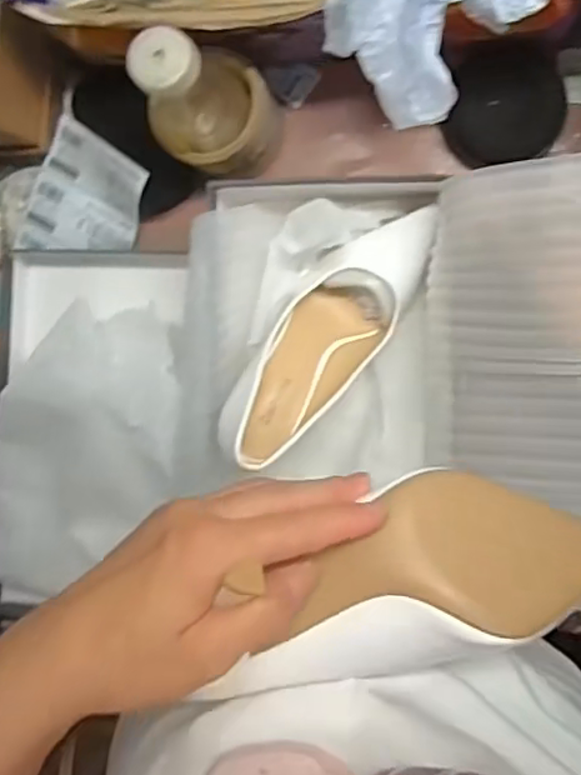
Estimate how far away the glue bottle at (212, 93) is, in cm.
50.1
